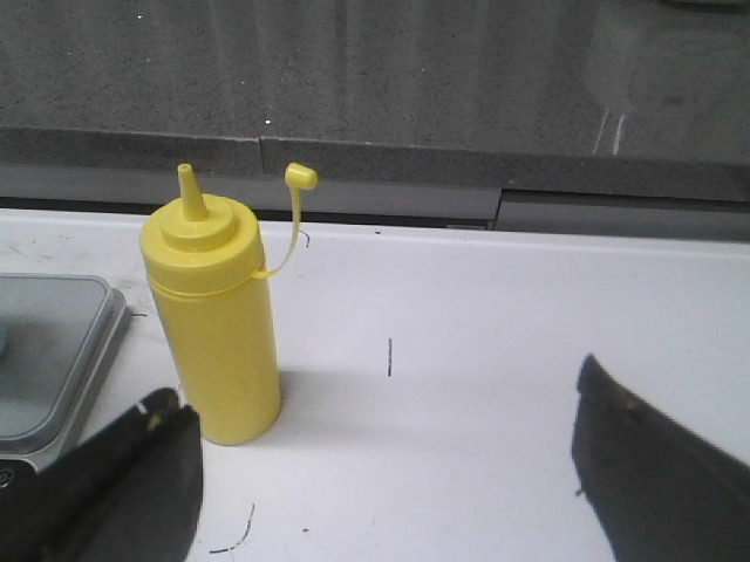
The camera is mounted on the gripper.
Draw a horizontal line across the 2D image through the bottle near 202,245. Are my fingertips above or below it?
below
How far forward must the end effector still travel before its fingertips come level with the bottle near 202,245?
6.9 inches
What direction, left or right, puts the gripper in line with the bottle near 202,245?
left
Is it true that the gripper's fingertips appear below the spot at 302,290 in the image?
yes
